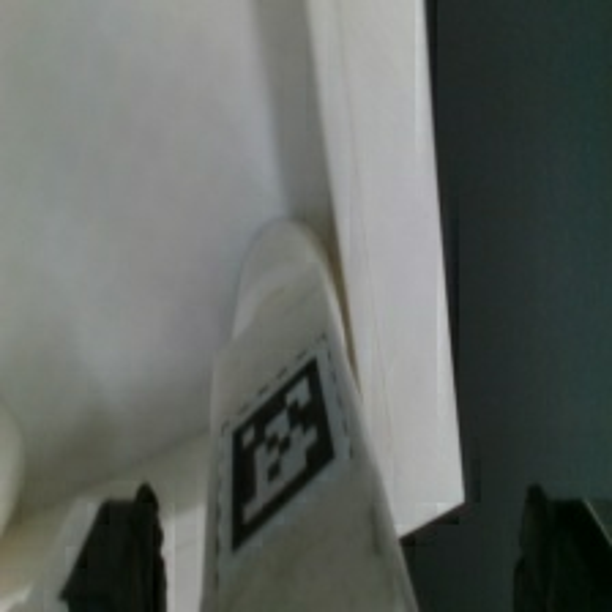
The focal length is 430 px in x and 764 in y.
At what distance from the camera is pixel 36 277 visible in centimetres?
14.2

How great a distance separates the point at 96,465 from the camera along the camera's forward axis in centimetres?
15.8

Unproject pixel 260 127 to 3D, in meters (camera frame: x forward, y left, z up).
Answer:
(0.136, 0.016, 0.031)

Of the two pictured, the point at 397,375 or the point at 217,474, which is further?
the point at 397,375

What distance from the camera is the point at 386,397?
0.425 feet

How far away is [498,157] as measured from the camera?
146mm

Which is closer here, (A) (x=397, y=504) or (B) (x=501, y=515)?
(A) (x=397, y=504)

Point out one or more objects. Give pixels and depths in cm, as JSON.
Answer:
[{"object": "leg", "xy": [282, 438], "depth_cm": 8.6}, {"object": "panel", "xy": [137, 192], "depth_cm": 13.8}]

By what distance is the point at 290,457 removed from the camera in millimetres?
82

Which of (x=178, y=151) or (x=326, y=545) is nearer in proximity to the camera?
(x=326, y=545)

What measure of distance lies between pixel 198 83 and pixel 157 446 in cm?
7.5

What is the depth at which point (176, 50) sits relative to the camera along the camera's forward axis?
130 millimetres

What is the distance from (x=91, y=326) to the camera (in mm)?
146

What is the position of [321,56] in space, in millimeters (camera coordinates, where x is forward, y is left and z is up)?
(108, -3, 34)

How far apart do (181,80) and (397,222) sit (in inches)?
2.73

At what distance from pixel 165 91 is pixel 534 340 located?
13.8 cm

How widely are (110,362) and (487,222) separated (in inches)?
5.25

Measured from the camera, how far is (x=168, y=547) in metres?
0.137
